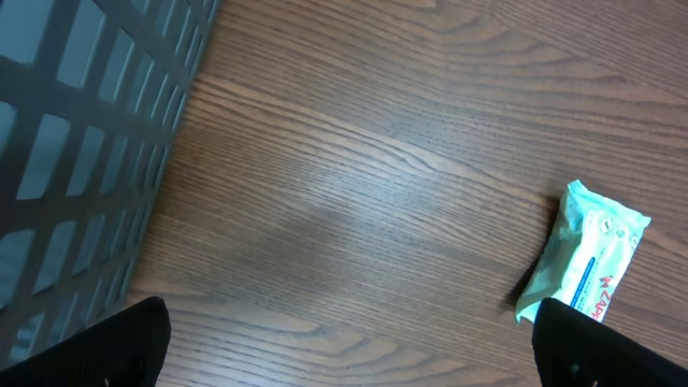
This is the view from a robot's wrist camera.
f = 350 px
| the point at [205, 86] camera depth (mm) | 271 |
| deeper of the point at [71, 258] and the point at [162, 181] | point at [162, 181] |
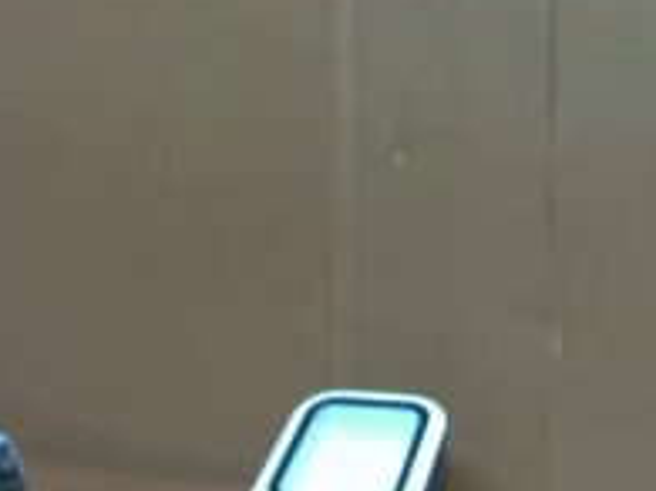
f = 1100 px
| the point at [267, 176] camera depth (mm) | 728 |
